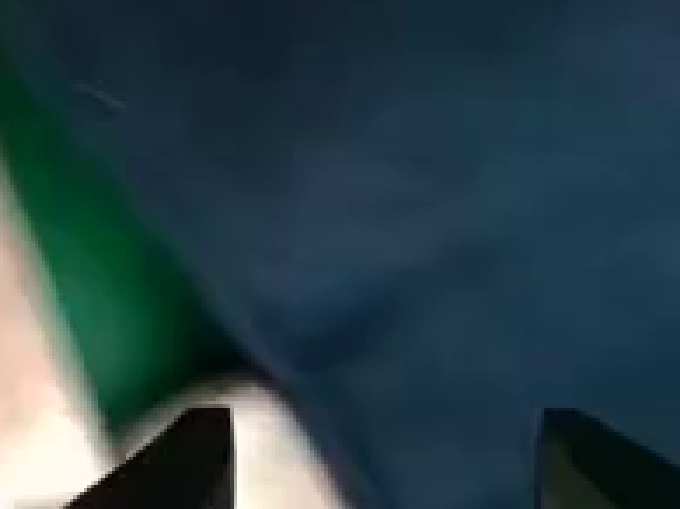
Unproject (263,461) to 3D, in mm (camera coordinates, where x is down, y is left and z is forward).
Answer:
(29, 11, 155)

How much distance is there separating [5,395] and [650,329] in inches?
3.46

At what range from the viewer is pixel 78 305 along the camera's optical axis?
0.145m

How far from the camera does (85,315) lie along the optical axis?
0.477ft

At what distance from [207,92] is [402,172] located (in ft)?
0.088

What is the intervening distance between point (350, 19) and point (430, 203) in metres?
0.026

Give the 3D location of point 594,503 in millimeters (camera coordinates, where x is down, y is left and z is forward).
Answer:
(19, -19, 87)

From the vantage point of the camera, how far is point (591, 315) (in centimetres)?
15.8

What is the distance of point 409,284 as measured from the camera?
151 mm

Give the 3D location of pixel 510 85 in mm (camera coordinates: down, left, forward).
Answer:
(-21, -21, 145)

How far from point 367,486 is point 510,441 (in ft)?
0.070

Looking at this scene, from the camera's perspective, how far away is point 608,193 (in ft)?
0.501

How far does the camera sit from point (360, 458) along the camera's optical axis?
0.513 ft

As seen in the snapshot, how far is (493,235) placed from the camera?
15.1 centimetres

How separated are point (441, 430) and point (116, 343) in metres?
0.046

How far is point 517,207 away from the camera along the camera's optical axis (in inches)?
5.93

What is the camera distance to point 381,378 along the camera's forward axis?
15.4cm
